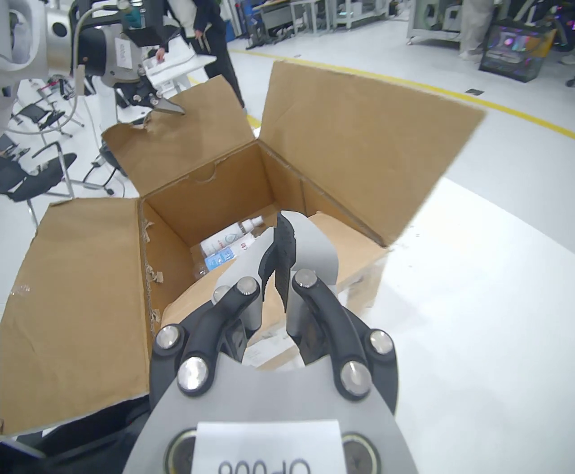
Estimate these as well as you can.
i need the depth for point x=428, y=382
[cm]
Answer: Approximately 24.5 cm.
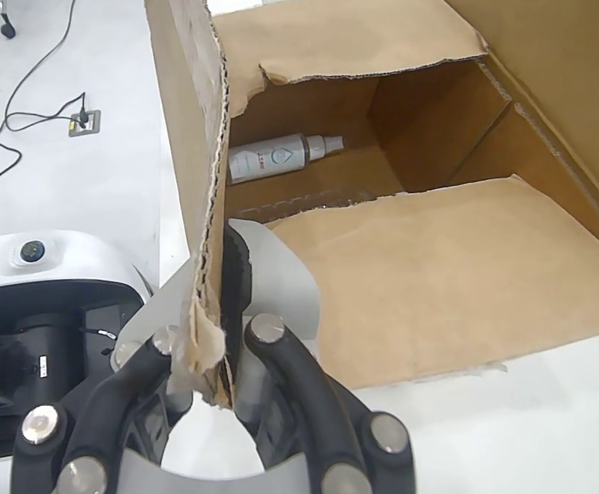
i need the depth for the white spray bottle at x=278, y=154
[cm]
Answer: Approximately 37.8 cm.
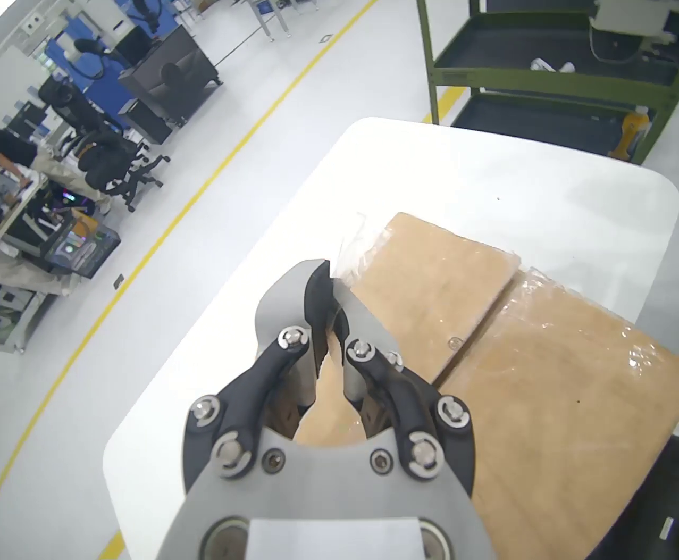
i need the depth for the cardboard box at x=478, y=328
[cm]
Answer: Approximately 18.6 cm.
